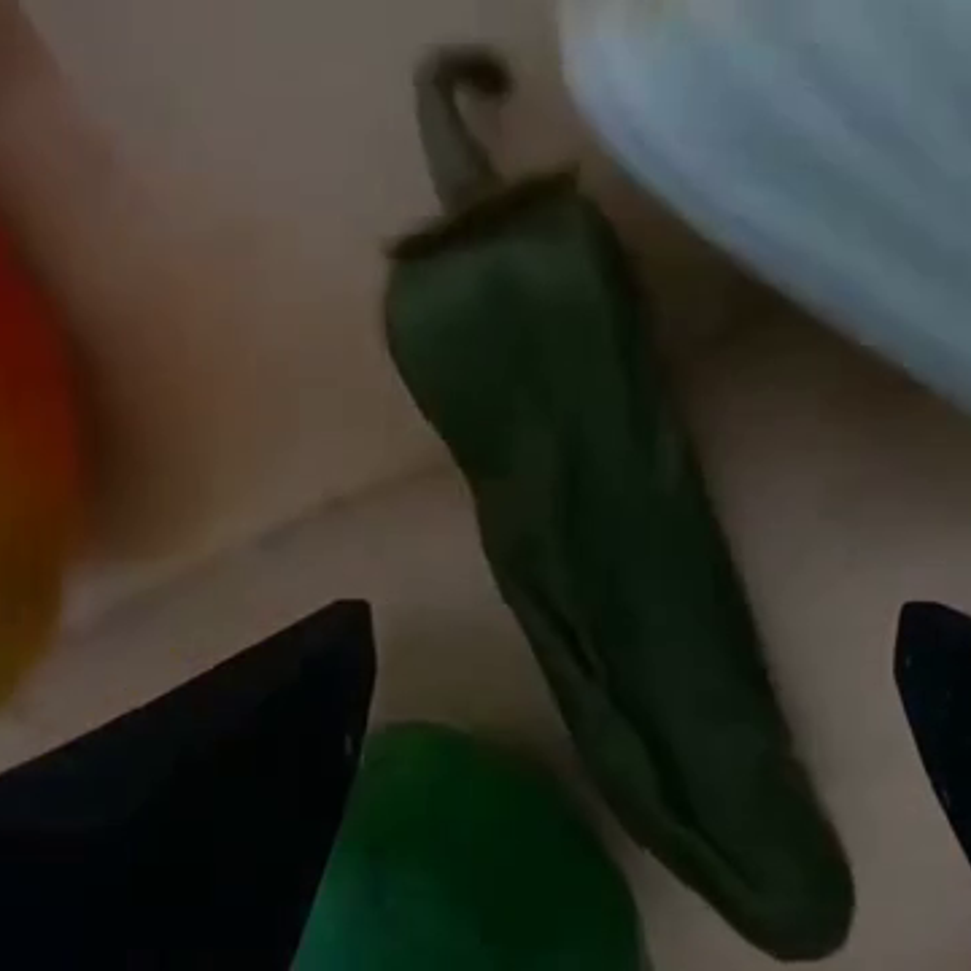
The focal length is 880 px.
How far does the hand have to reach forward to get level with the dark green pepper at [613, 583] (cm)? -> 0.8 cm
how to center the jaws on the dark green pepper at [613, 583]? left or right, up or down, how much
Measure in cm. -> left 0.4 cm; up 0.5 cm
